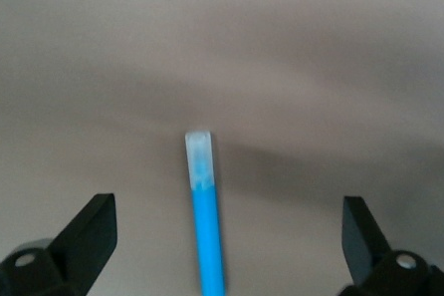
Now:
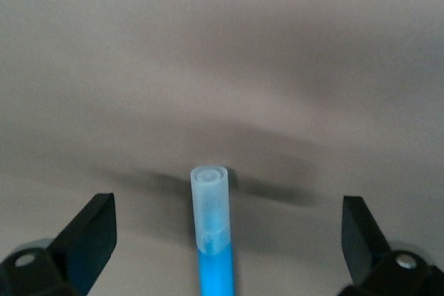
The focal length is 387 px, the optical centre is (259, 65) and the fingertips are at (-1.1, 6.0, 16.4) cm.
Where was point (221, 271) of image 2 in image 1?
[208, 203]
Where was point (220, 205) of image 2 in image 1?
[206, 157]
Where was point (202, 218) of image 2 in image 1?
[194, 166]
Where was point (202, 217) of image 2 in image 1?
[194, 165]
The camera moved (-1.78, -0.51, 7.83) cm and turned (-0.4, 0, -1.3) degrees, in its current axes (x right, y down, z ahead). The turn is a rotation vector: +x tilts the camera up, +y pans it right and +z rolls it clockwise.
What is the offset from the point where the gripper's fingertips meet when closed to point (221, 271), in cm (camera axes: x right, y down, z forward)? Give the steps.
Same point in image 1: (208, 203)
Lens distortion: small
With the camera's turn undone = (208, 203) rotated by (0.4, 0, 1.3) degrees = (205, 199)
Parallax in y = 199 − 271 = -72 px
Pixels from centre = 199 − 65 = 134 px
Depth = (focal length × move down − pixels from centre × move ahead) / parallax = (387 × (-0.51) − 134 × 7.83) / (-72) = (-197.37 − 1049.22) / (-72) = -1246.59 / (-72) = 17.3 cm
Right of the camera = (x − centre x) × depth / focal length = (221 − 259) × 17.3 / 387 = -1.7 cm
Down from the camera = (y − centre y) × depth / focal length = (271 − 65) × 17.3 / 387 = 9.2 cm
Offset = (right, down, depth) − fingertips = (-1.7, 9.2, 17.3) − (-1.1, 6.0, 16.4) = (-0.6, 3.2, 0.9) cm
Between the fingers? no
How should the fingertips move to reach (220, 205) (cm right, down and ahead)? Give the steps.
Same point in image 1: (206, 157)
Lens distortion: small
With the camera's turn undone = (206, 157) rotated by (0.4, 0, 1.3) degrees = (204, 153)
Parallax in y = 153 − 205 = -52 px
Pixels from centre = 153 − 65 = 88 px
Depth = (focal length × move down − pixels from centre × move ahead) / parallax = (387 × (-0.51) − 88 × 7.83) / (-52) = (-197.37 − 689.04) / (-52) = -886.41 / (-52) = 17.0 cm
Right of the camera = (x − centre x) × depth / focal length = (220 − 259) × 17.0 / 387 = -1.7 cm
Down from the camera = (y − centre y) × depth / focal length = (205 − 65) × 17.0 / 387 = 6.1 cm
Offset = (right, down, depth) − fingertips = (-1.7, 6.1, 17.0) − (-1.1, 6.0, 16.4) = (-0.6, 0.1, 0.6) cm
Between the fingers? maybe
